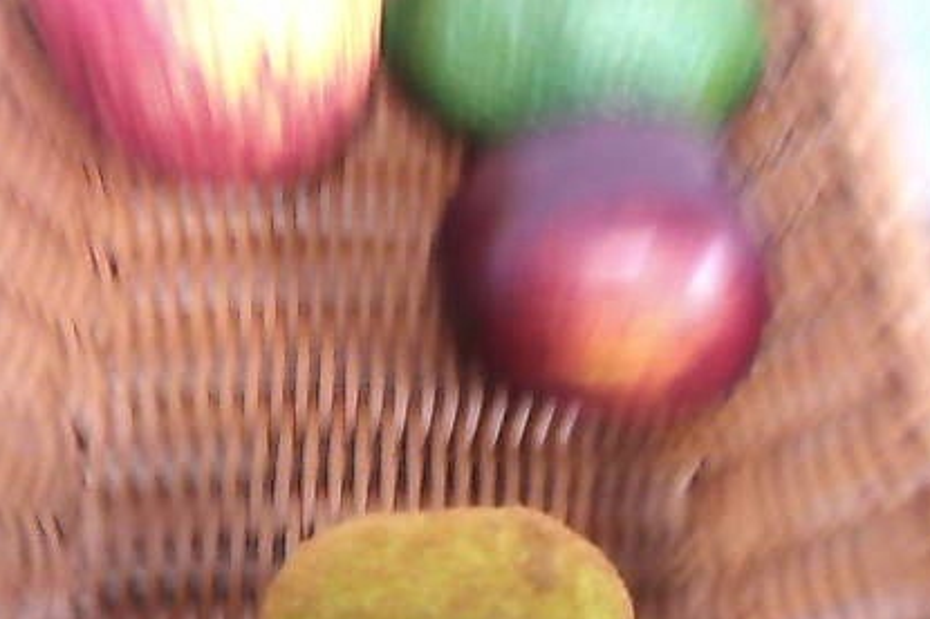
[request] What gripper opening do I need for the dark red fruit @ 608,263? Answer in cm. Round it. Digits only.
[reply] 6
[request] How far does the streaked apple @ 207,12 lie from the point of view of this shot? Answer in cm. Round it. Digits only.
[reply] 18
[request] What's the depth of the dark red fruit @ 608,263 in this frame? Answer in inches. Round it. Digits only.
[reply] 7
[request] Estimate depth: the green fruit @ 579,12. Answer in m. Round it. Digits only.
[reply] 0.20
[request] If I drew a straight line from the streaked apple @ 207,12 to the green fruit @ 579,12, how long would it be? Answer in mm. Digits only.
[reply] 72
